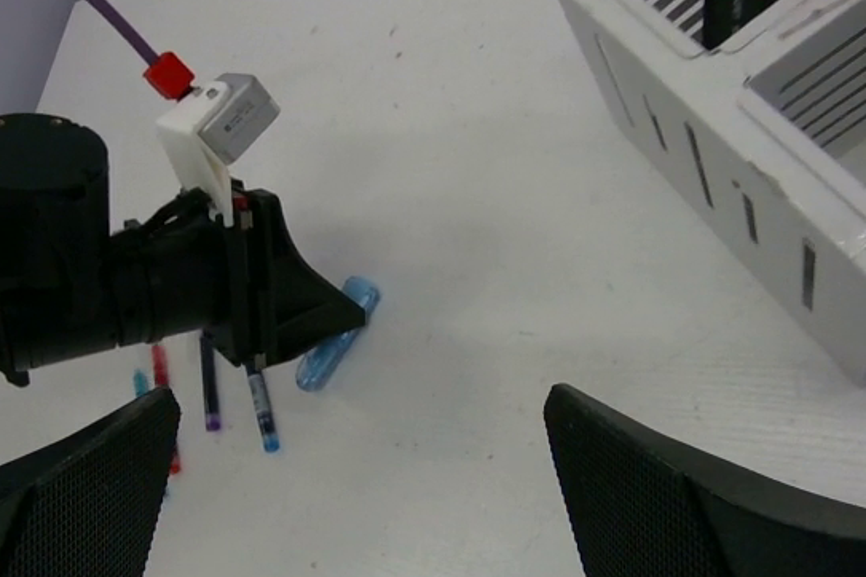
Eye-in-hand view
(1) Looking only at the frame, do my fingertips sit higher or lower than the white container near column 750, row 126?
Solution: lower
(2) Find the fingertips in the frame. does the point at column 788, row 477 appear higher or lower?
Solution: lower
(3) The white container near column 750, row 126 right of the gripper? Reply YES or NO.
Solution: YES
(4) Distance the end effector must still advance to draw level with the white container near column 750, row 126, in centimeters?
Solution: approximately 9.5 centimeters
